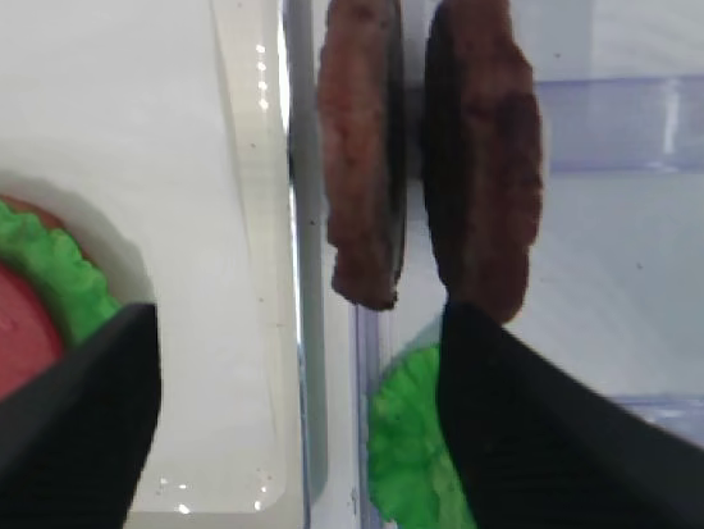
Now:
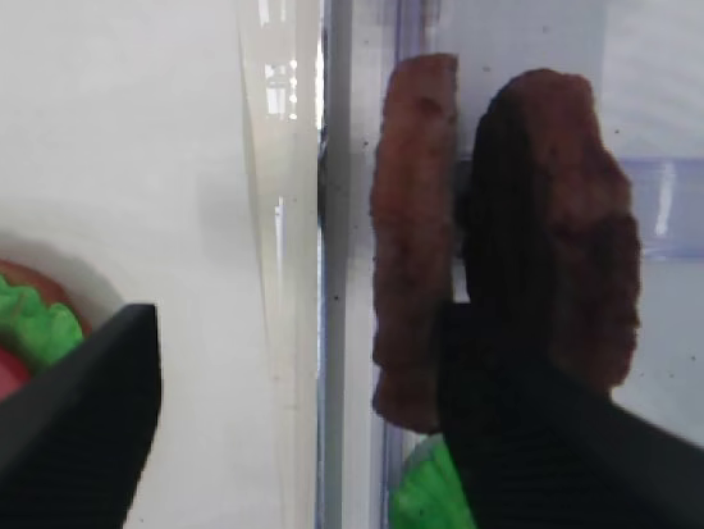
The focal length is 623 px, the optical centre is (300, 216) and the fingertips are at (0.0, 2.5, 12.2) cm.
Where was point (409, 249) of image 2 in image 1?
[348, 133]
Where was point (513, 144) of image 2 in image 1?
[444, 51]
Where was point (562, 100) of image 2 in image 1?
[479, 5]
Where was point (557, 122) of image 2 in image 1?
[474, 22]
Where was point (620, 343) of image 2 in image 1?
[527, 204]
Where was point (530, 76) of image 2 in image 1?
out of view
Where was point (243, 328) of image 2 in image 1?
[227, 253]
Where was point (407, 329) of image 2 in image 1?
[351, 206]
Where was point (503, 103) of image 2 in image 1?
[438, 20]
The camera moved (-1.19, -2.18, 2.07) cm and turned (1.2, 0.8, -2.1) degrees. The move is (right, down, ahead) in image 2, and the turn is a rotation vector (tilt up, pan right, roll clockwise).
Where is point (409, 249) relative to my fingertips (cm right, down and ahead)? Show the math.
Same point in image 1: (348, 133)
Lens distortion: small
With the camera's turn undone = (348, 133) rotated by (-1.2, -0.8, 2.1) degrees = (342, 148)
Disparity in y = 148 - 249 = -101 px
Pixels from centre = 148 - 216 = -68 px
Depth = (focal length * move down - pixels from centre * move ahead) / disparity = (623 * (-2.18) - (-68) * 2.07) / (-101) = (-1358.14 - (-140.76)) / (-101) = -1217.38 / (-101) = 12.1 cm
Right of the camera = (x - centre x) * depth / focal length = (409 - 300) * 12.1 / 623 = 2.1 cm
Down from the camera = (y - centre y) * depth / focal length = (249 - 216) * 12.1 / 623 = 0.6 cm
Offset = (right, down, depth) - fingertips = (2.1, 0.6, 12.1) - (0.0, 2.5, 12.2) = (2.1, -1.9, -0.1) cm
Between the fingers? no
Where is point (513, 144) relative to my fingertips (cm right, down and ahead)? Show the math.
Same point in image 1: (444, 51)
Lens distortion: small
With the camera's turn undone = (444, 51) rotated by (-1.2, -0.8, 2.1) degrees = (440, 71)
Disparity in x = 440 - 513 = -73 px
Pixels from centre = 440 - 300 = 140 px
Depth = (focal length * move right - pixels from centre * move ahead) / disparity = (623 * (-1.19) - 140 * 2.07) / (-73) = (-741.37 - 289.8) / (-73) = -1031.17 / (-73) = 14.1 cm
Right of the camera = (x - centre x) * depth / focal length = (513 - 300) * 14.1 / 623 = 4.8 cm
Down from the camera = (y - centre y) * depth / focal length = (144 - 216) * 14.1 / 623 = -1.6 cm
Offset = (right, down, depth) - fingertips = (4.8, -1.6, 14.1) - (0.0, 2.5, 12.2) = (4.8, -4.1, 1.9) cm
Between the fingers? no
